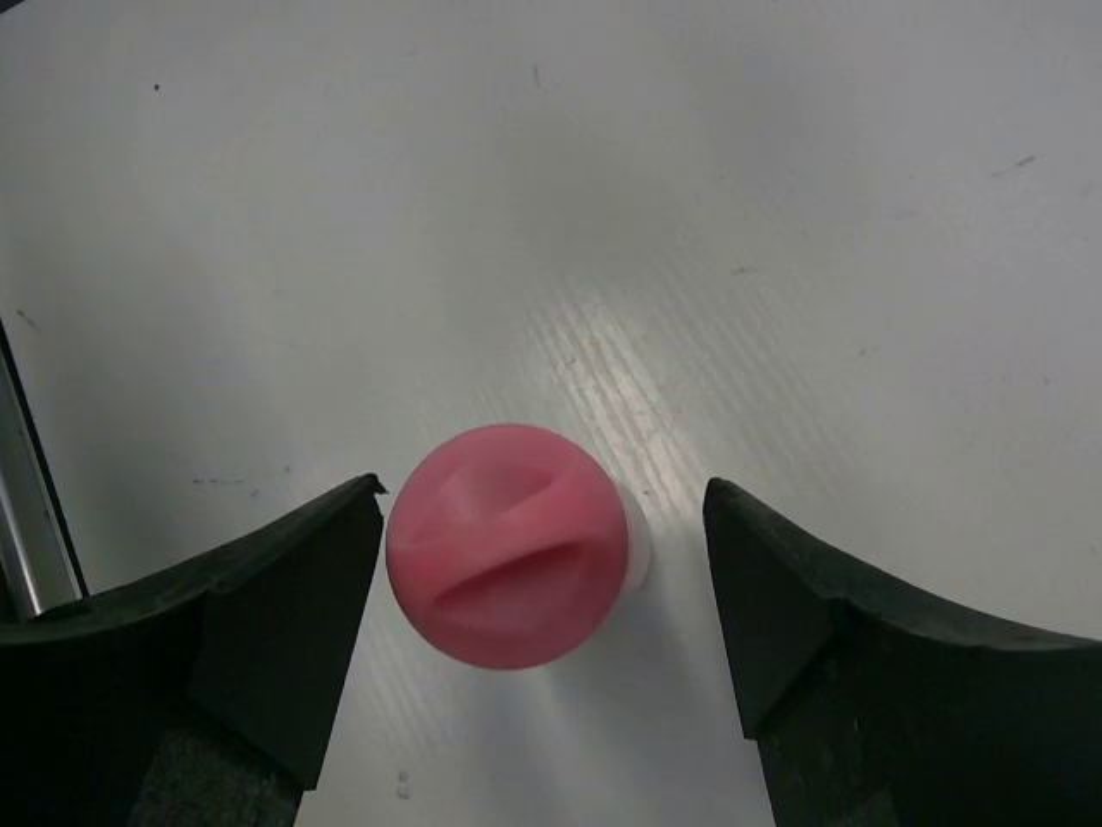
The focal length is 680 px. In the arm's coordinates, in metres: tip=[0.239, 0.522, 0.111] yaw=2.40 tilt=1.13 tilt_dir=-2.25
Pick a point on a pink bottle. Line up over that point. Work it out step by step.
Pink bottle: pixel (505, 543)
Going straight down, the gripper lands at: (539, 495)
Error right in the picture ~ 0.002 m
Error up in the picture ~ -0.013 m
Picture right, in the arm's axes = (cos(yaw), sin(yaw)) = (cos(2.40), sin(2.40)) = (-0.737, 0.675)
Picture up, in the arm's axes = (-sin(yaw), cos(yaw)) = (-0.675, -0.737)
Move = error right * picture right + error up * picture up = 0.002 * (-0.737, 0.675) + (-0.013) * (-0.675, -0.737) = (0.007, 0.011) m
New position = tip + move = (0.239, 0.522) + (0.007, 0.011) = (0.246, 0.533) m
Distance to move = sqrt(0.007**2 + 0.011**2) = 0.013 m
Lined up to begin with (within 0.02 m)? 0.013 < 0.02, so yes
